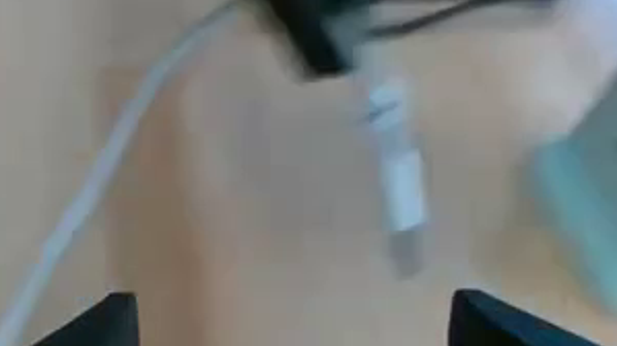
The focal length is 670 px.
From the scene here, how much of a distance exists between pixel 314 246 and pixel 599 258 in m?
0.105

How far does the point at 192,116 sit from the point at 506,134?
0.455 ft

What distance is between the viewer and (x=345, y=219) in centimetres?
25.0

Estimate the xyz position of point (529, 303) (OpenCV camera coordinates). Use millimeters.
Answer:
(77, 47, 245)

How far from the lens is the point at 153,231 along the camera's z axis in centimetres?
22.5

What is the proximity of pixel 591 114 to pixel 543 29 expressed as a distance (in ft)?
0.398

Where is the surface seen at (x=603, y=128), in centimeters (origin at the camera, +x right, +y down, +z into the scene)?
(10.7, -1.6, 25.8)

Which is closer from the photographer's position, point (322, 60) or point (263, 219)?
point (322, 60)

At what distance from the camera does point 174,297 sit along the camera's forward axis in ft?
0.688

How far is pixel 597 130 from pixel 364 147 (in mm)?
86

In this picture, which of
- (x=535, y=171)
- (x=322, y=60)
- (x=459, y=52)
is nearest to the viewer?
(x=322, y=60)

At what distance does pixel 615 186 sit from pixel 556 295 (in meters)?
0.044

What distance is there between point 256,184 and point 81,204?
0.212 feet

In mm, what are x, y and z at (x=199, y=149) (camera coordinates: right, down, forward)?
(-42, -9, 254)

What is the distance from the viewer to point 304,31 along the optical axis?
0.172 m

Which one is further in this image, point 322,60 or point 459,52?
point 459,52

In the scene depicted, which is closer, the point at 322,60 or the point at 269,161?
the point at 322,60

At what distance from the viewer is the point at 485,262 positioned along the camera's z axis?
0.253 m

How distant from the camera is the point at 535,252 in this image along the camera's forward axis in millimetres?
262

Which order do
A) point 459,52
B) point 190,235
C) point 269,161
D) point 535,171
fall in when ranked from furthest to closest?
point 459,52 → point 535,171 → point 269,161 → point 190,235

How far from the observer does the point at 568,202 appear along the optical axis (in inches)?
10.56

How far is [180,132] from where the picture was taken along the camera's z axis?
0.258m

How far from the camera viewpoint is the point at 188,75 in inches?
11.09
